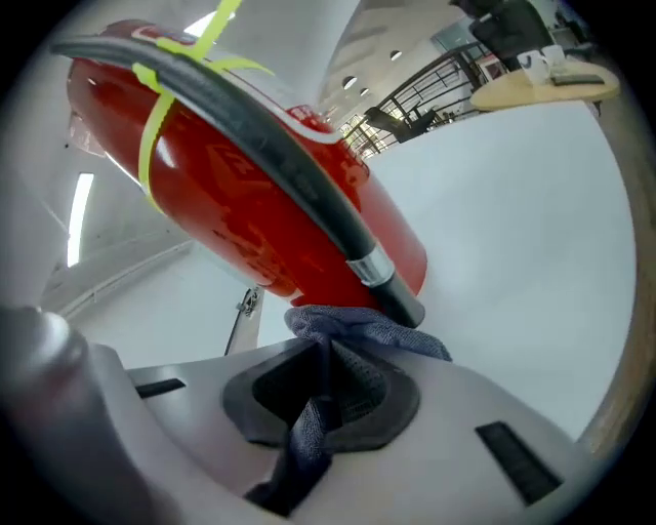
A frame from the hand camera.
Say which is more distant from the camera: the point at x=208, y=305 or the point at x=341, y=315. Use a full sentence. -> Between the point at x=208, y=305 and the point at x=341, y=315, the one lying at greater depth is the point at x=208, y=305.
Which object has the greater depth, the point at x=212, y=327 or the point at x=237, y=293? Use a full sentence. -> Checking the point at x=212, y=327 against the point at x=237, y=293, the farther from the camera turns out to be the point at x=237, y=293.
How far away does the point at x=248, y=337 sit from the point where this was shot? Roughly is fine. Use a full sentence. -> Looking through the camera, the point at x=248, y=337 is about 9 ft away.
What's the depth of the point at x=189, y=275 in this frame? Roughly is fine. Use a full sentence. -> From the lens, the point at x=189, y=275 is about 12 ft away.
